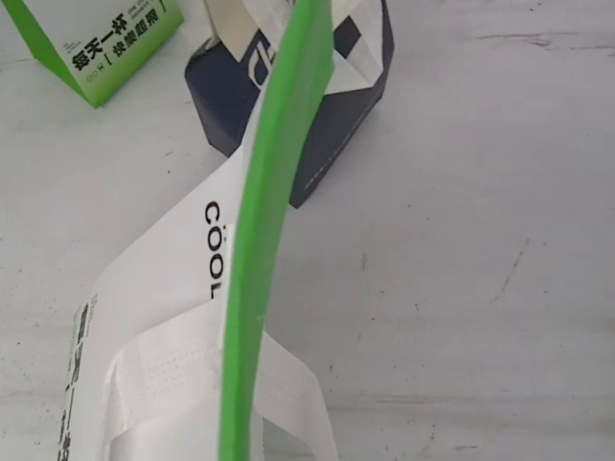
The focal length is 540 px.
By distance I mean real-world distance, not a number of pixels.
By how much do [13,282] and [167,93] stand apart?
212mm

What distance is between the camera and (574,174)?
47.7cm

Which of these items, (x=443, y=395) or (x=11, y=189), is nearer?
(x=443, y=395)

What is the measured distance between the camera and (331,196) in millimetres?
463

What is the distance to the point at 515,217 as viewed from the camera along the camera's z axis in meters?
0.462

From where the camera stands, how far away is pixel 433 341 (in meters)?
0.423

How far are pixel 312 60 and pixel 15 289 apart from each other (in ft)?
1.373

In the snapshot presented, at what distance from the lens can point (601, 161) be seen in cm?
48.3

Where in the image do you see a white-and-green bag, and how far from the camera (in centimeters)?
(250, 252), 7.8 centimeters

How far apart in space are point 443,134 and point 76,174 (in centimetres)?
32.5

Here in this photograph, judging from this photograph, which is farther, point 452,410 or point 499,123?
point 499,123

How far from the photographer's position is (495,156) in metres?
0.481

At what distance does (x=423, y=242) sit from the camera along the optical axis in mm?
451

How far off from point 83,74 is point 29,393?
0.256 m

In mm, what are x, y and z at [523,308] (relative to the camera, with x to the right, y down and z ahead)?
(160, 58, 436)

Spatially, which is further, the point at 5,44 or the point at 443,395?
the point at 5,44

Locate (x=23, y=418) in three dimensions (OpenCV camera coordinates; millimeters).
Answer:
(-226, 140, 386)

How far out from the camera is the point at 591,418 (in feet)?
1.342
